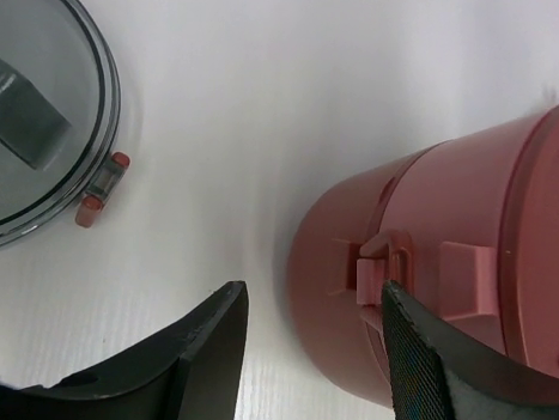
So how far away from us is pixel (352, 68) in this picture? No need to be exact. About 33 cm.
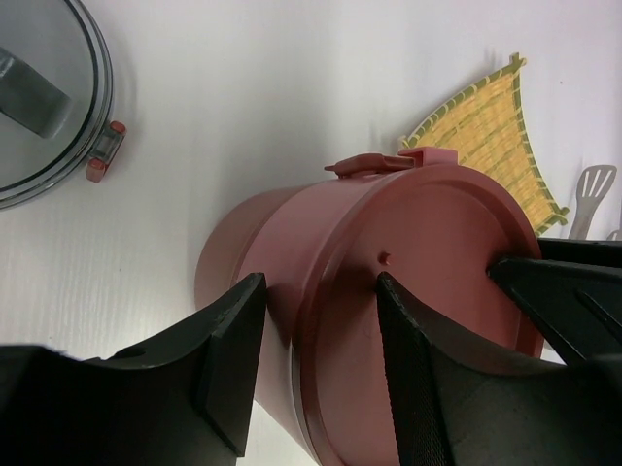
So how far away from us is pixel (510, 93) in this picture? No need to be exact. About 43 cm.
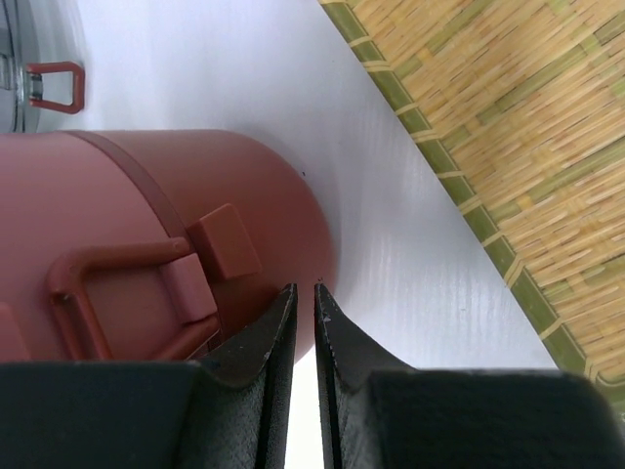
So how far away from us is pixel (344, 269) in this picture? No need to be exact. About 20 cm.
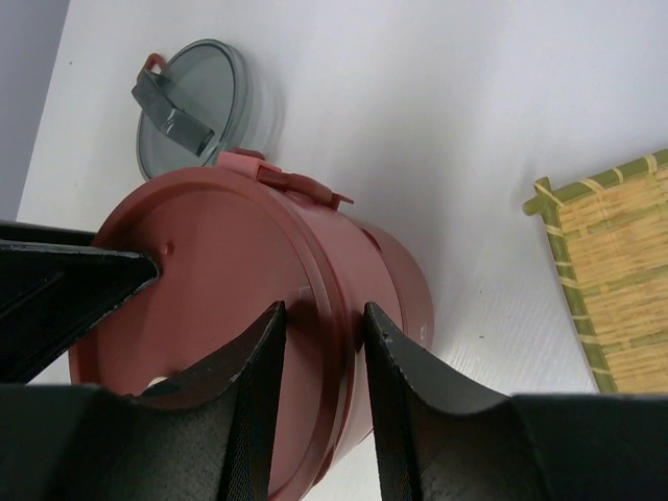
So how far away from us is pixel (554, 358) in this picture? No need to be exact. About 25 cm.
